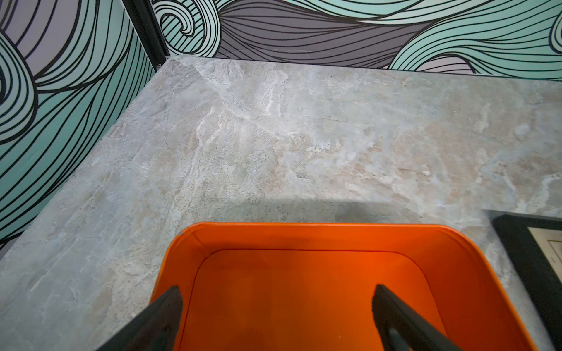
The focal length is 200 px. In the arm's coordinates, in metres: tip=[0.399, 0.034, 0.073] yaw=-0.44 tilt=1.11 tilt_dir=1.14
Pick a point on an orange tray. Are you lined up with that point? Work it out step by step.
Orange tray: pixel (278, 284)
Spot straight below the gripper: (276, 310)
Gap right in the picture ≈ 0.001 m
Gap up in the picture ≈ 0.016 m
Picture right, in the arm's axes = (cos(yaw), sin(yaw)) = (cos(-0.44), sin(-0.44)) = (0.905, -0.426)
Picture up, in the arm's axes = (-sin(yaw), cos(yaw)) = (0.426, 0.905)
Move = gap right × picture right + gap up × picture up = 0.001 × (0.905, -0.426) + 0.016 × (0.426, 0.905) = (0.008, 0.014) m
New position = tip + move = (0.399, 0.034) + (0.008, 0.014) = (0.407, 0.048) m
Length of the move = √(0.008² + 0.014²) = 0.016 m
Lined up (within 0.02 m)? 0.016 < 0.02, so yes
